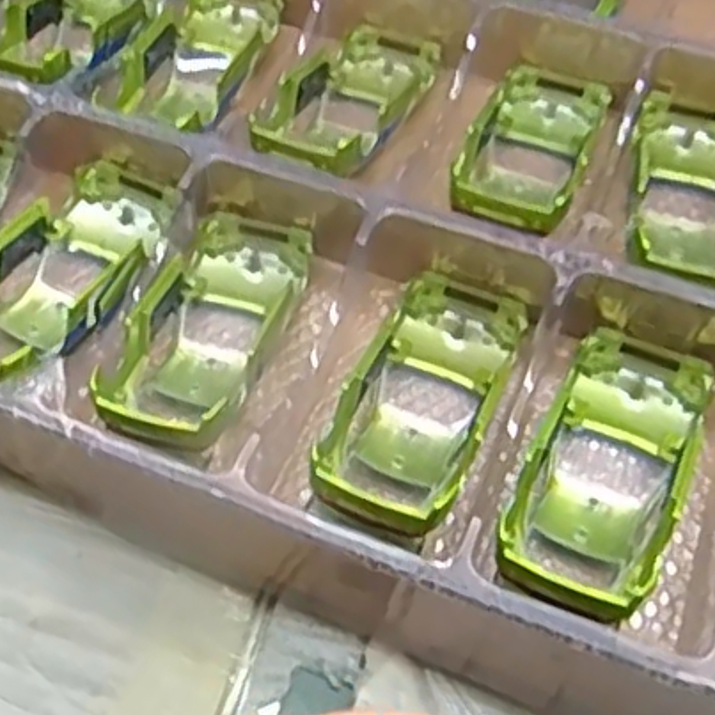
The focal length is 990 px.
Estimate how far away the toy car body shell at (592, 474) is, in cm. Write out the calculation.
Edges: (649, 345), (557, 605)
Real span ≈ 10.1 cm
Span in pixels = √((649 - 557)² + (605 - 345)²) = 276 px
Depth = focal length · real span / span in pixels = 990 · 10.1 / 276 = 36.2 cm
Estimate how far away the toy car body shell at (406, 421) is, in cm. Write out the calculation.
Edges: (475, 286), (364, 523)
Real span ≈ 10.1 cm
Span in pixels = √((475 - 364)² + (523 - 286)²) = 262 px
Depth = focal length · real span / span in pixels = 990 · 10.1 / 262 = 38.2 cm
